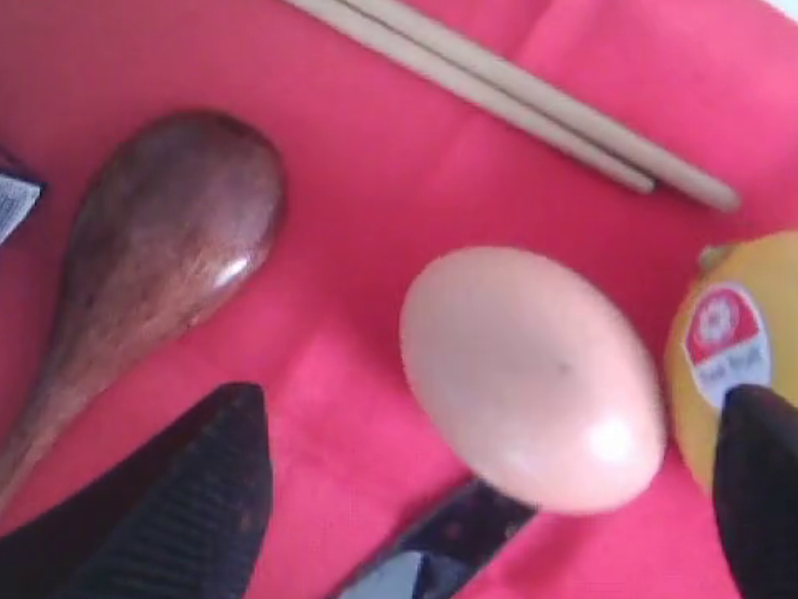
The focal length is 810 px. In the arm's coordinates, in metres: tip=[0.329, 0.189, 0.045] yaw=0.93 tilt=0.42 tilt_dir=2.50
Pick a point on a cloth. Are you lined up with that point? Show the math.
Cloth: at (101, 28)
Where the gripper would land: (495, 414)
Error right in the image ≈ -0.090 m
Error up in the image ≈ 0.079 m
Image right, in the arm's axes = (cos(yaw), sin(yaw)) = (cos(0.93), sin(0.93)) = (0.598, 0.802)
Image up, in the arm's axes = (-sin(yaw), cos(yaw)) = (-0.802, 0.598)
Move = error right × image right + error up × image up = -0.090 × (0.598, 0.802) + 0.079 × (-0.802, 0.598) = (-0.117, -0.025) m
New position = tip + move = (0.329, 0.189) + (-0.117, -0.025) = (0.212, 0.164) m
Distance to move = √((-0.117)² + (-0.025)²) = 0.120 m
Lined up (within 0.02 m)? 0.120 ≥ 0.02, so no
